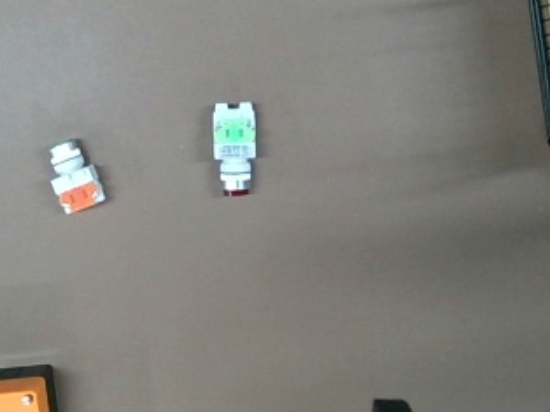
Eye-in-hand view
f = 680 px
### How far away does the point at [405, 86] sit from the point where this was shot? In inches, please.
I'd estimate 25.2 in.

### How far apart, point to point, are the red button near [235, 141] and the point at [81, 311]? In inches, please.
I get 8.7 in.

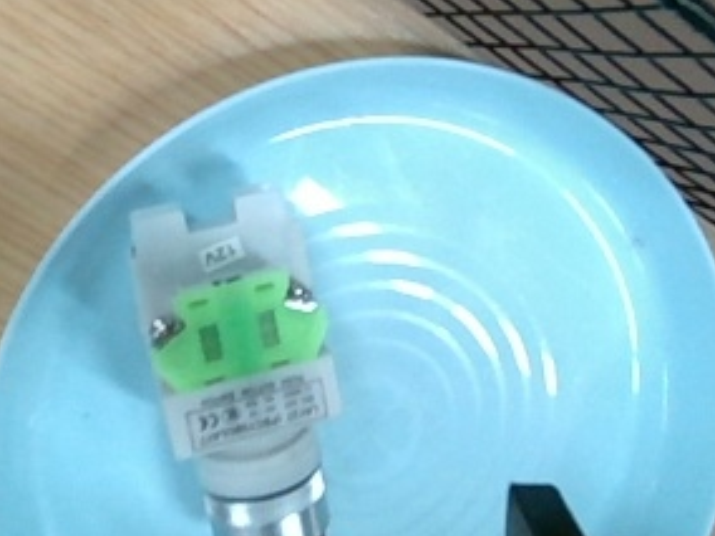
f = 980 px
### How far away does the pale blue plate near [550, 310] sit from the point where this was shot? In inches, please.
I'd estimate 10.1 in.

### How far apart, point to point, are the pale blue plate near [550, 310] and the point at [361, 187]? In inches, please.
I get 2.5 in.

